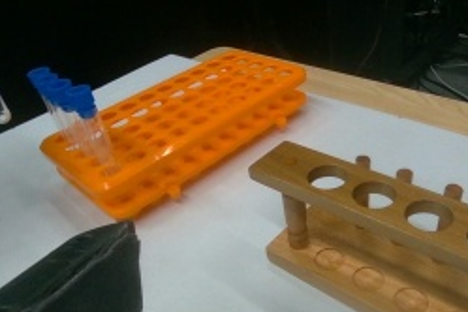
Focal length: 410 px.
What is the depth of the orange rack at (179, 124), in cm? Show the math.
Actual size ≈ 23.8 cm
Edge pixels: (74, 184), (304, 76)
Size in pixels = sqrt((304 - 74)^2 + (184 - 76)^2) = 254 px
Depth = focal length * actual size / size in pixels = 410 * 23.8 / 254 = 38.4 cm
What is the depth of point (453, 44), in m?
2.010
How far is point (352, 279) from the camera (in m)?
0.260
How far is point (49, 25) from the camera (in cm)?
102.6
